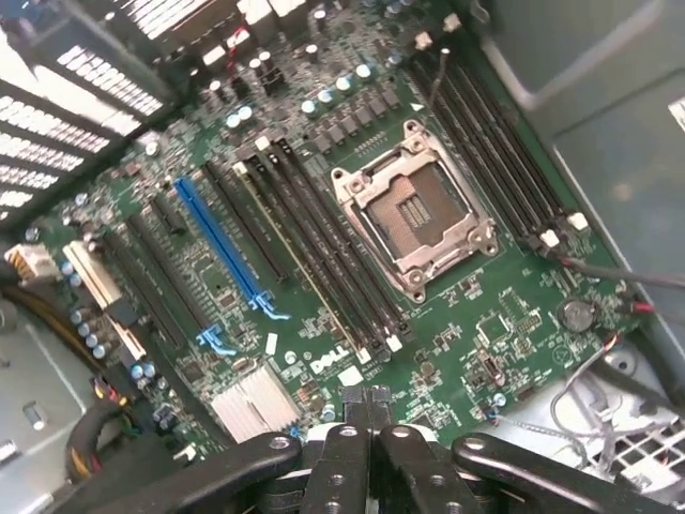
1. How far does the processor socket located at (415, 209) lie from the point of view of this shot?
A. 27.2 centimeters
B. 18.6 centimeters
A
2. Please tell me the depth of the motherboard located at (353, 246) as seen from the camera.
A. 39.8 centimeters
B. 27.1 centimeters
B
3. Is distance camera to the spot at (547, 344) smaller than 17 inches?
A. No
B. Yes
B
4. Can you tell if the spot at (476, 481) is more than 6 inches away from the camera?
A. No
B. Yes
A
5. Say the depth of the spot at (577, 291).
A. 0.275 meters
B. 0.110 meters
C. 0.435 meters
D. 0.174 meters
A
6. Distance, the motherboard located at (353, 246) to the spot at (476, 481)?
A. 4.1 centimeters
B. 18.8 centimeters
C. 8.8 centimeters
B
